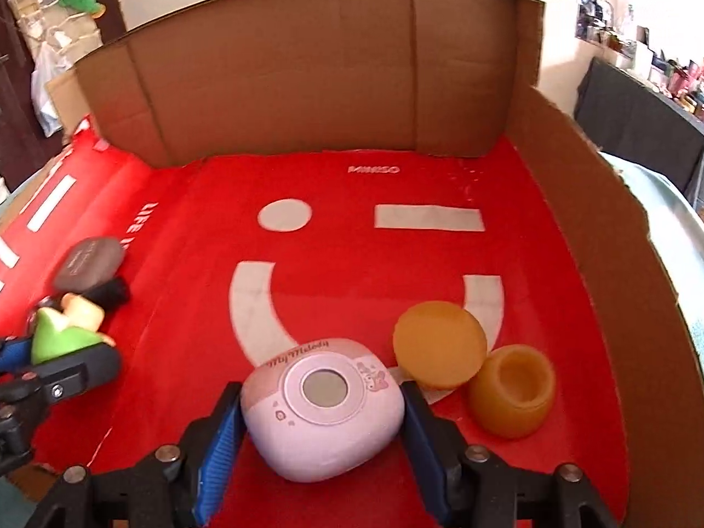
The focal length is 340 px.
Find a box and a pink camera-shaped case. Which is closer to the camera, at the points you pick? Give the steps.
Box: pixel (400, 63), depth ≈ 17.4 cm
Pink camera-shaped case: pixel (321, 407), depth ≈ 9.5 cm
Depths: 9.5 < 17.4
Closer: pink camera-shaped case
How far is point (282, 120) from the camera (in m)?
0.223
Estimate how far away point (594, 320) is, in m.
0.103
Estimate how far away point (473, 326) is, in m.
0.121
